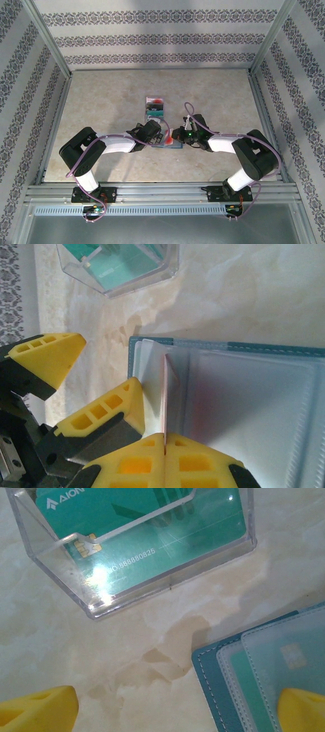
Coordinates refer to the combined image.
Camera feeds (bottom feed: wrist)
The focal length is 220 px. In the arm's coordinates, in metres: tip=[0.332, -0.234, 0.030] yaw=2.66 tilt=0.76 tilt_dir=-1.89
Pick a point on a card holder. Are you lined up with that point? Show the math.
Card holder: pixel (216, 678)
Going straight down, the gripper lands at: (183, 696)
Error right in the image ≈ 0.017 m
Error up in the image ≈ 0.009 m
Image right, in the arm's axes = (cos(yaw), sin(yaw)) = (cos(2.66), sin(2.66)) = (-0.886, 0.463)
Image up, in the arm's axes = (-sin(yaw), cos(yaw)) = (-0.463, -0.886)
Move = error right * image right + error up * image up = 0.017 * (-0.886, 0.463) + 0.009 * (-0.463, -0.886) = (-0.019, 0.000) m
Target = tip + move = (0.332, -0.234) + (-0.019, 0.000) = (0.313, -0.234) m
Distance to move = sqrt((-0.019)^2 + 0.000^2) = 0.019 m
Lined up (within 0.02 m)? 0.019 < 0.02, so yes
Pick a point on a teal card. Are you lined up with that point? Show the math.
Teal card: pixel (146, 527)
Going straight down, the gripper lands at: (183, 696)
Error right in the image ≈ -0.013 m
Error up in the image ≈ 0.078 m
Image right, in the arm's axes = (cos(yaw), sin(yaw)) = (cos(2.66), sin(2.66)) = (-0.886, 0.463)
Image up, in the arm's axes = (-sin(yaw), cos(yaw)) = (-0.463, -0.886)
Move = error right * image right + error up * image up = -0.013 * (-0.886, 0.463) + 0.078 * (-0.463, -0.886) = (-0.025, -0.075) m
Target = tip + move = (0.332, -0.234) + (-0.025, -0.075) = (0.307, -0.309) m
Distance to move = sqrt((-0.025)^2 + (-0.075)^2) = 0.079 m
Lined up (within 0.02 m)? 0.079 >= 0.02, so no
